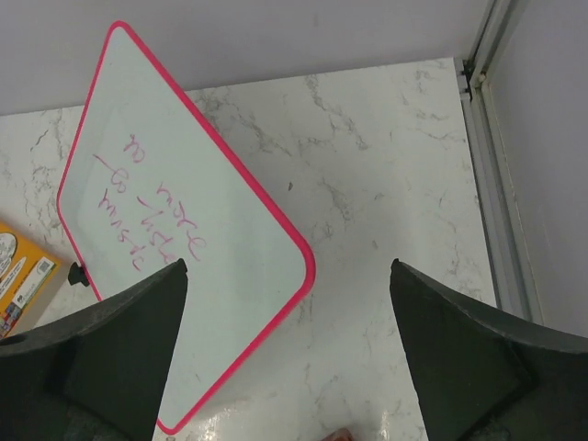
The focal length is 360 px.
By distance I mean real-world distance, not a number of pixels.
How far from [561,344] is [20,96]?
76.0cm

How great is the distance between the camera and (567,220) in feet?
1.154

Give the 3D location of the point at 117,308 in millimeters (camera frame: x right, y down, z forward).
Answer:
(-46, 23, 93)

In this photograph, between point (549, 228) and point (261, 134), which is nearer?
point (549, 228)

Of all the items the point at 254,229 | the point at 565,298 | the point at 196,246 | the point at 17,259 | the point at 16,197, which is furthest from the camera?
the point at 16,197

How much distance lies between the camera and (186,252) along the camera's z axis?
1.056 ft

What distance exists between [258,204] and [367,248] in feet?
0.654

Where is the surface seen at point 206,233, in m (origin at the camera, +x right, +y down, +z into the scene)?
(-0.073, 0.011, 0.304)

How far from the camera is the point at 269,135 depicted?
50.2 centimetres

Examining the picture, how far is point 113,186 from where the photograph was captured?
396 mm

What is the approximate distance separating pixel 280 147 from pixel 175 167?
0.648ft

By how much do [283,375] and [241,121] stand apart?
1.127 ft

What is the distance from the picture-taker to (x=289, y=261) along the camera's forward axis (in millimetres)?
250

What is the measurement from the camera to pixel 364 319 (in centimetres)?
39.7

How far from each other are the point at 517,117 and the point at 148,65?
16.46 inches

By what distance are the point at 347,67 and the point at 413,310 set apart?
19.19 inches

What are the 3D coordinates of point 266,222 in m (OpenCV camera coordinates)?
(-0.018, 0.001, 0.261)

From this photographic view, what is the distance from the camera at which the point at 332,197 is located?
45.2 centimetres

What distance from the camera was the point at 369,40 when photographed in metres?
0.488

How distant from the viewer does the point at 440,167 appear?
0.438 metres

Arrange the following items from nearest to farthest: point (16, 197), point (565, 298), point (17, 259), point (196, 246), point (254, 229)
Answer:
point (254, 229) < point (196, 246) < point (565, 298) < point (17, 259) < point (16, 197)

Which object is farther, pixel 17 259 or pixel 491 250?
pixel 17 259
